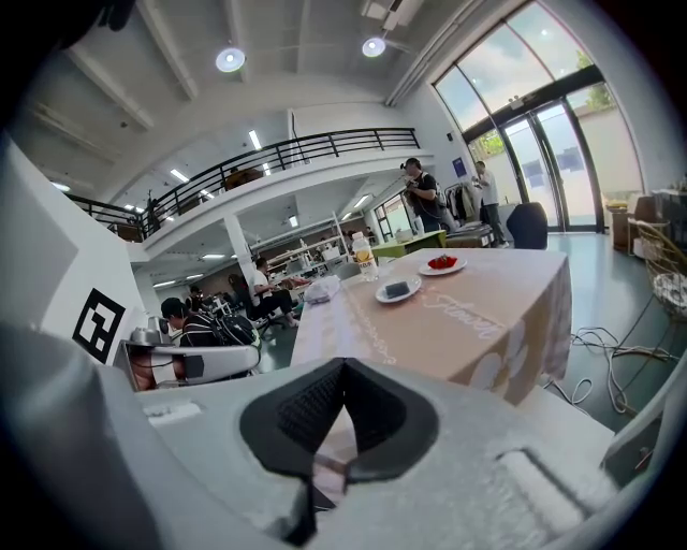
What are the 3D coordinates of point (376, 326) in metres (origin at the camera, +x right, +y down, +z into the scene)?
(0.063, 0.104, 0.314)

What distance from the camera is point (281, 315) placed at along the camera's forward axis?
9.052 ft

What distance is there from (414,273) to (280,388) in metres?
0.538

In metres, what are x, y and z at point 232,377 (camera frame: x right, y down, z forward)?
(-0.104, 0.095, 0.117)

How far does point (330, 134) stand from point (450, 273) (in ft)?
14.180

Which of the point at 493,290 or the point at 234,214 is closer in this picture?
the point at 493,290

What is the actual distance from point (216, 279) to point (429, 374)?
6.364 metres

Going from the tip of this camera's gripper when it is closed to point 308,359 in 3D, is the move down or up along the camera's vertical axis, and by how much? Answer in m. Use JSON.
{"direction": "down", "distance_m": 0.105}

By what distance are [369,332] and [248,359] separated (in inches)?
8.72

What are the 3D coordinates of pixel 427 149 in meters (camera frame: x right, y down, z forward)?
(2.355, -3.541, 3.653)

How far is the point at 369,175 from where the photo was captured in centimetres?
349.3

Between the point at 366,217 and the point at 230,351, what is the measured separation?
572.2cm

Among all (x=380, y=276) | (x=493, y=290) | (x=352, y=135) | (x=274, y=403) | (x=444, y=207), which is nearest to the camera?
(x=274, y=403)

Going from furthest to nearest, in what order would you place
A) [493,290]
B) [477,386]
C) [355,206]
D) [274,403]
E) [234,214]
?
1. [355,206]
2. [234,214]
3. [493,290]
4. [477,386]
5. [274,403]

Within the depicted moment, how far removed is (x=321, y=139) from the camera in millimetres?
3148

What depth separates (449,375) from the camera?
5.83 inches

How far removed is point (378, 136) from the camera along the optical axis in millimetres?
3441

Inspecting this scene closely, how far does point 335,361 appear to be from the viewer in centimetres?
9.7

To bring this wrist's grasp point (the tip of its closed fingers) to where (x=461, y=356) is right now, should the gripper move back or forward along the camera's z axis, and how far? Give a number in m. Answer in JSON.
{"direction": "forward", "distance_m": 0.059}

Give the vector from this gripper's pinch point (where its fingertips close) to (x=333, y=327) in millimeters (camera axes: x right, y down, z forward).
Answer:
(-21, 73, 268)

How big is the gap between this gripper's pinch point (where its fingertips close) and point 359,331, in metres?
0.223

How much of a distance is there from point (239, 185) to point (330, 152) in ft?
7.148

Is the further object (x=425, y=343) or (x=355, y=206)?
(x=355, y=206)

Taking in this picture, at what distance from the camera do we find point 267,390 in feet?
0.199

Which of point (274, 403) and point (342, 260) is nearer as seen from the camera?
point (274, 403)

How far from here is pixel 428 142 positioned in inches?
136.68

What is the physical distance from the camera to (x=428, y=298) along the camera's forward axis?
0.337 metres
